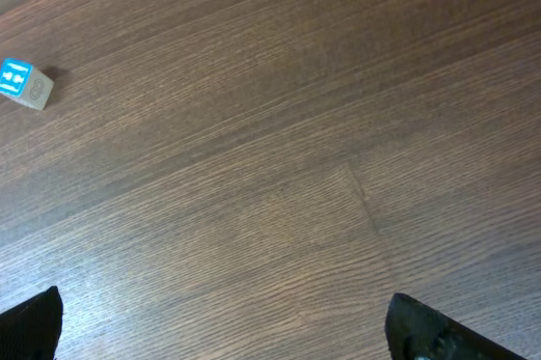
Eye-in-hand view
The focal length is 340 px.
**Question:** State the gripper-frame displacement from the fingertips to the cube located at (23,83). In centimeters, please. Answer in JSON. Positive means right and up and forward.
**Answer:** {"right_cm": -17.3, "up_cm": 3.2, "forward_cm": 22.3}

